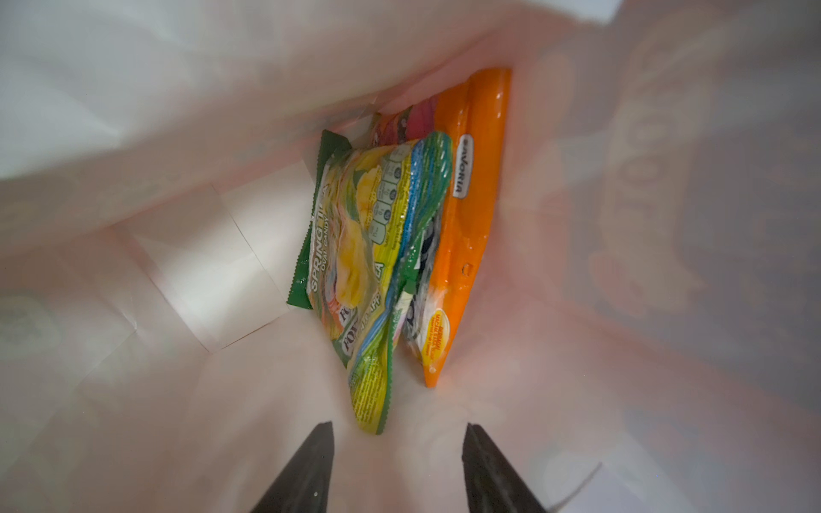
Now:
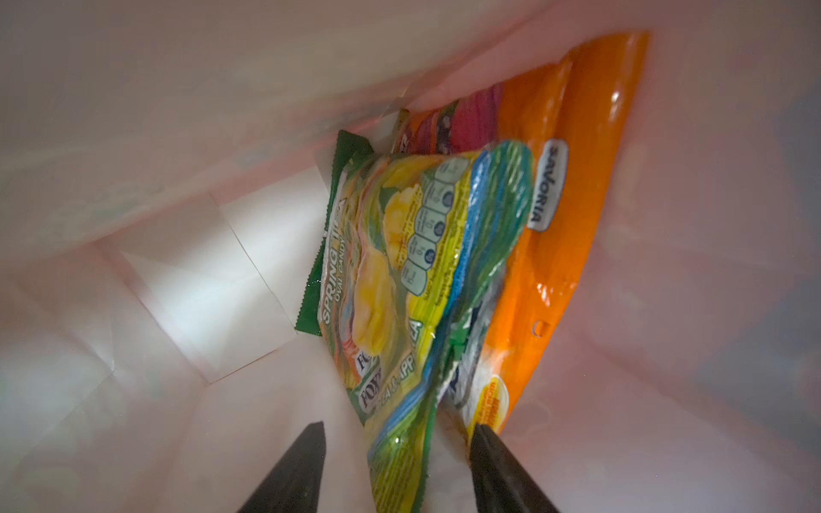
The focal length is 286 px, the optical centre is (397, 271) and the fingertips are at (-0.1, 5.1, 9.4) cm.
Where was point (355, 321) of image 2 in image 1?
[338, 283]
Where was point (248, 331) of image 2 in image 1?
[245, 306]
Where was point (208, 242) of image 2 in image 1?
[210, 226]
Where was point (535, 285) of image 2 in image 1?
[462, 238]
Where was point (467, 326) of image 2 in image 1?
[417, 269]
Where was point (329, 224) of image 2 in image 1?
[315, 208]
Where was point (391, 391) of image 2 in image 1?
[364, 324]
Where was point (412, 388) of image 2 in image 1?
[378, 315]
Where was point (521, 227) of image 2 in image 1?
[445, 190]
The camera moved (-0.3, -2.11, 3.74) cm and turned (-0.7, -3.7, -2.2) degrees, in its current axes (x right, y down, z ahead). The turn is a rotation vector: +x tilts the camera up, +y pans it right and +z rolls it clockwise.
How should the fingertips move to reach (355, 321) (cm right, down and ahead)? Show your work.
Same point in image 1: (338, 283)
Lens distortion: small
With the camera's turn undone = (338, 283) rotated by (0.7, 3.7, 2.2) degrees = (357, 277)
Disparity in y = 277 - 321 = -44 px
Pixels from centre = 277 - 271 = 6 px
Depth = (focal length * move down - pixels from centre * move ahead) / disparity = (286 * (-2.11) - 6 * 3.74) / (-44) = (-603.46 - 22.44) / (-44) = -625.9 / (-44) = 14.2 cm
Right of the camera ~ -2.1 cm
Down from the camera ~ 2.3 cm
From the fingertips = (right, down, depth) - fingertips = (-2.1, 2.3, 14.2) - (-0.1, 5.1, 9.4) = (-2.0, -2.8, 4.8) cm
Between the fingers? no
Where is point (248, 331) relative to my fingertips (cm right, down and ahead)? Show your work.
Same point in image 1: (245, 306)
Lens distortion: small
With the camera's turn undone = (245, 306) rotated by (0.7, 3.7, 2.2) degrees = (267, 296)
Disparity in y = 296 - 331 = -35 px
Pixels from centre = 296 - 271 = 25 px
Depth = (focal length * move down - pixels from centre * move ahead) / disparity = (286 * (-2.11) - 25 * 3.74) / (-35) = (-603.46 - 93.5) / (-35) = -696.96 / (-35) = 19.9 cm
Right of the camera ~ -10.3 cm
Down from the camera ~ 3.9 cm
From the fingertips = (right, down, depth) - fingertips = (-10.3, 3.9, 19.9) - (-0.1, 5.1, 9.4) = (-10.2, -1.2, 10.5) cm
Between the fingers? no
